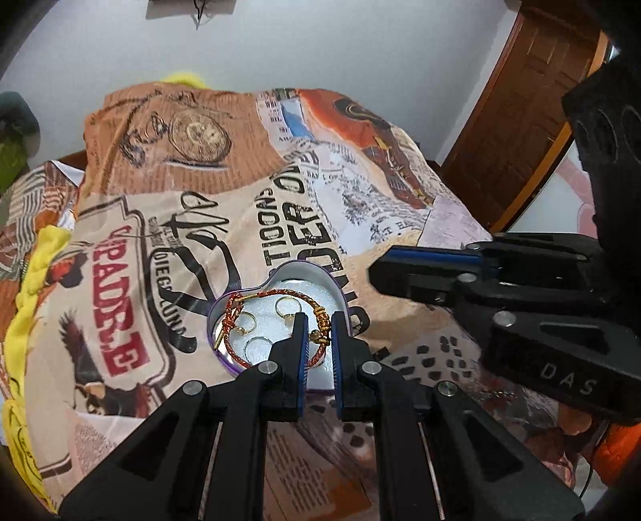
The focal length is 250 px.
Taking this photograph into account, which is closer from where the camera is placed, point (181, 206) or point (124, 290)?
point (124, 290)

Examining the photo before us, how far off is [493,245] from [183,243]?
0.241 metres

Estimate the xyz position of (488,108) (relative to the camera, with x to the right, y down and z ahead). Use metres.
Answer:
(1.334, -1.188, 1.342)

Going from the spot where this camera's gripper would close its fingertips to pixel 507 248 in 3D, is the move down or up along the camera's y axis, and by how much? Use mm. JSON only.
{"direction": "up", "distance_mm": 40}

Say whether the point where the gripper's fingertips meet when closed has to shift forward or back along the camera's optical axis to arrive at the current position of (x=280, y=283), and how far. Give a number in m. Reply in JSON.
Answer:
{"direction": "forward", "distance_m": 0.052}

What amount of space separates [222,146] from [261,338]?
15.22 inches

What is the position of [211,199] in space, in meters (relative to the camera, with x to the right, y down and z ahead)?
(-0.163, -0.087, 0.333)

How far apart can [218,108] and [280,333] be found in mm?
526

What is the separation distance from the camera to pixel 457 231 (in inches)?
12.19

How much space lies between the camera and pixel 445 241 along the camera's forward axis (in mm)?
275

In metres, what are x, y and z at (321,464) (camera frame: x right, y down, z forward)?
(0.000, 0.138, 0.122)

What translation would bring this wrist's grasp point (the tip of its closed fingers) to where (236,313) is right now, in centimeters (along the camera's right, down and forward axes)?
(-5.8, 0.3, 2.9)

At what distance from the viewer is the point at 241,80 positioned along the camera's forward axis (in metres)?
0.948

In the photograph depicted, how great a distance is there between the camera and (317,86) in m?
1.129

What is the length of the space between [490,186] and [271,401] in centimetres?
206.2

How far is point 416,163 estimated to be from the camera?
1.699 ft

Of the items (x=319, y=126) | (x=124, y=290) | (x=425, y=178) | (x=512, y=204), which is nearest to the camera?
(x=124, y=290)

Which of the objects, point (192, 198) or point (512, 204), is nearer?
point (192, 198)

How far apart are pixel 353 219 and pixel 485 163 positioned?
1913mm

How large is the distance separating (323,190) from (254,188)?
0.351 ft

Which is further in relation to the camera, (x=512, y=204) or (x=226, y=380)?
(x=512, y=204)

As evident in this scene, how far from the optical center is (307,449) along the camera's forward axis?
129 mm

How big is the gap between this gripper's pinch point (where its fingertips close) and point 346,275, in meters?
0.104

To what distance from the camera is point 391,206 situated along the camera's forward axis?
0.307 meters

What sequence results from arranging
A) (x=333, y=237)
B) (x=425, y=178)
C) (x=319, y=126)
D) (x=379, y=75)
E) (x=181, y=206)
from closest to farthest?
(x=333, y=237), (x=181, y=206), (x=425, y=178), (x=319, y=126), (x=379, y=75)

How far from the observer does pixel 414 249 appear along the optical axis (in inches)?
4.65

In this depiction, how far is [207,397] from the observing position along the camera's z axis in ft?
0.211
